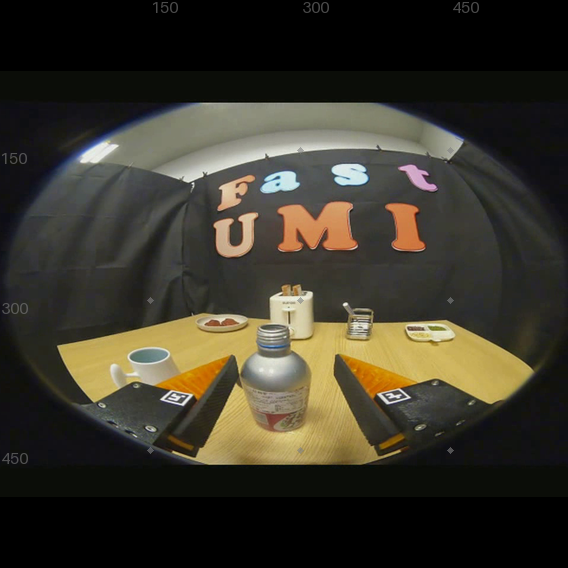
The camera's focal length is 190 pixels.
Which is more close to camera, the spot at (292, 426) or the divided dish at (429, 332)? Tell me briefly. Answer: Looks like the spot at (292, 426).
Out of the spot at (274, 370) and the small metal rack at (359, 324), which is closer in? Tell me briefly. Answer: Should be the spot at (274, 370).
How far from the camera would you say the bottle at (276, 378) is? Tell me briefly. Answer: Depth: 5.6 inches.
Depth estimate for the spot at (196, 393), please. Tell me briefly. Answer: Approximately 3.2 inches.
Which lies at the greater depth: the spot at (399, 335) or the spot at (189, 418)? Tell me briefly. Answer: That's the spot at (399, 335).
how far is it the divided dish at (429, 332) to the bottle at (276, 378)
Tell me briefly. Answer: Roughly 21.4 inches.
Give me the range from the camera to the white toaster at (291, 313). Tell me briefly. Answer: Roughly 21.3 inches.
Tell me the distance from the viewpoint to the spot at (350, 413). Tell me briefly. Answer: Somewhere near 7.6 inches.
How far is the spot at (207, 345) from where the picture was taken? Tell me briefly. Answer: Depth: 18.6 inches.
